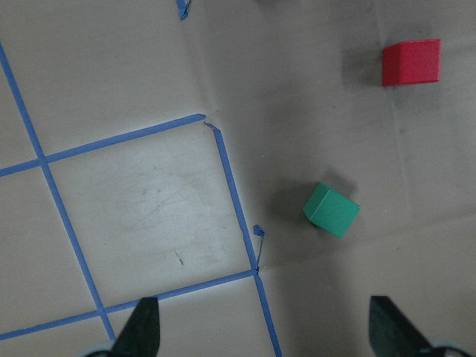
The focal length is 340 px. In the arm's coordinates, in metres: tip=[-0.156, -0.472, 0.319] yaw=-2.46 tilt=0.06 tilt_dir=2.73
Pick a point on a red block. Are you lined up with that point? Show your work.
Red block: pixel (410, 61)
Going straight down, the gripper lands at: (244, 183)
Gap right in the image ≈ 0.198 m
Gap up in the image ≈ 0.150 m
Image right, in the arm's axes = (cos(yaw), sin(yaw)) = (cos(-2.46), sin(-2.46)) = (-0.777, -0.630)
Image up, in the arm's axes = (-sin(yaw), cos(yaw)) = (0.630, -0.777)
Move = gap right × image right + gap up × image up = 0.198 × (-0.777, -0.630) + 0.150 × (0.630, -0.777) = (-0.059, -0.241) m
Goal = tip + move = (-0.156, -0.472) + (-0.059, -0.241) = (-0.215, -0.713) m
Distance to move = √((-0.059)² + (-0.241)²) = 0.248 m
Lined up (within 0.02 m)? 0.248 ≥ 0.02, so no
